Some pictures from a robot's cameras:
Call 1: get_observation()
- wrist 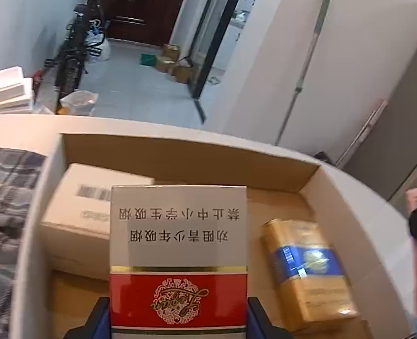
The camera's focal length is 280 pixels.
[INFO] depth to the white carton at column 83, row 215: 0.13 metres
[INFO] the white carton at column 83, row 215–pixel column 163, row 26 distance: 3.95 metres
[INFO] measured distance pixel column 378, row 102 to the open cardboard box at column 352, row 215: 1.71 metres
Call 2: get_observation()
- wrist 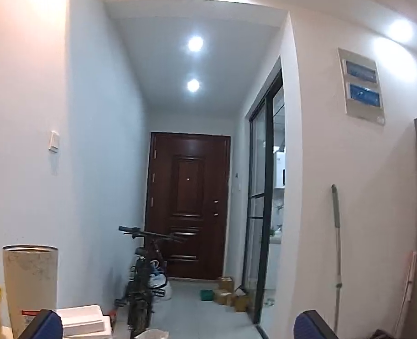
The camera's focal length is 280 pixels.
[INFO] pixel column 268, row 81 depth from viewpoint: 2.42 metres
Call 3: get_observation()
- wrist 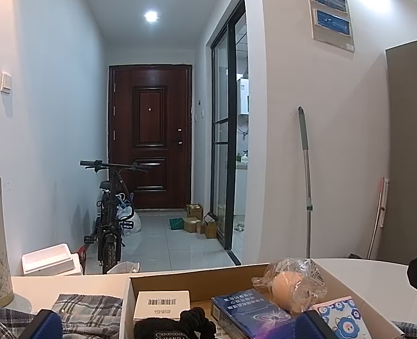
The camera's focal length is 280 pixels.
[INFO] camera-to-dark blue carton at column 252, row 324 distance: 0.20 metres
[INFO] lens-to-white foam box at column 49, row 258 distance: 1.10 metres
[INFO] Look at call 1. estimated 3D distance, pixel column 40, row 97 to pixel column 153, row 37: 2.48 metres
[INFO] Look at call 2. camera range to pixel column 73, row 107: 1.39 metres
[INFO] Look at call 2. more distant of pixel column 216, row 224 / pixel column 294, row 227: Pixel column 216, row 224
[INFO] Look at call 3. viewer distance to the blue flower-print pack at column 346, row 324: 0.20 metres
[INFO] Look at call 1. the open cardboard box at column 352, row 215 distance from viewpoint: 0.22 metres
